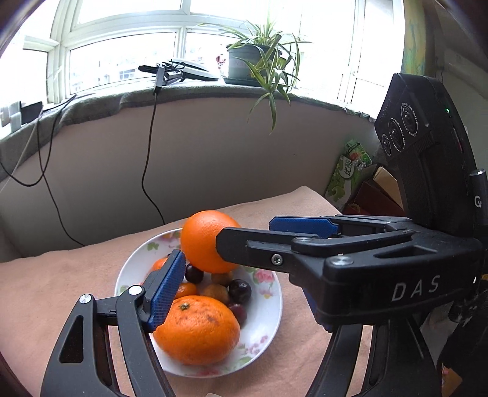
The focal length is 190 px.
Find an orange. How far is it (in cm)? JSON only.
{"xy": [200, 229], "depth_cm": 17.2}
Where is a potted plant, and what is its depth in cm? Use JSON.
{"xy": [255, 55], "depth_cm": 29.7}
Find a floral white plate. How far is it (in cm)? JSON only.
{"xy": [265, 306], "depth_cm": 17.4}
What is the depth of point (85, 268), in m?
0.186
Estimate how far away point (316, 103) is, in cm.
45.7
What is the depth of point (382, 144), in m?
0.112
